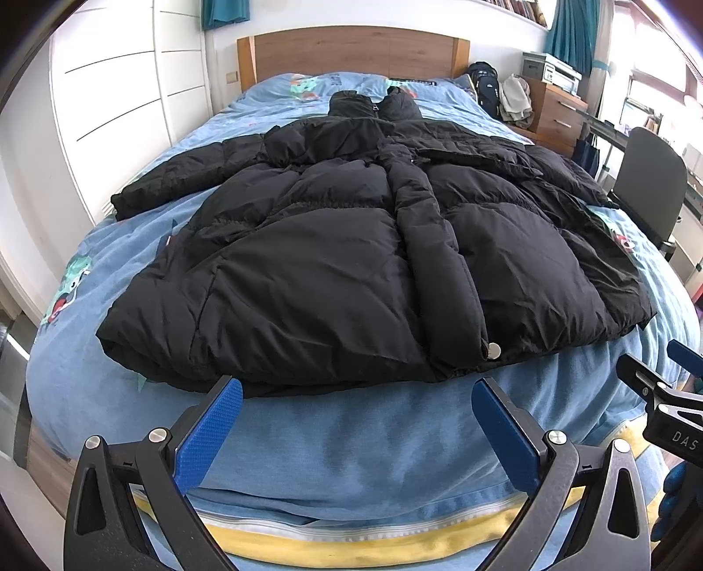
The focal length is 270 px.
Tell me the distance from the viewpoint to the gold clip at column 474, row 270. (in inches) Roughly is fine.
Not found.

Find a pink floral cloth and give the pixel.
Not visible.

What distance separates the large black puffer jacket at column 360, row 263 from the camera, in inches? Roughly is fine.
Approx. 9 in.

Where in the image do you see a blue cover, and how far from the camera (in inches)?
column 351, row 439, 8 in

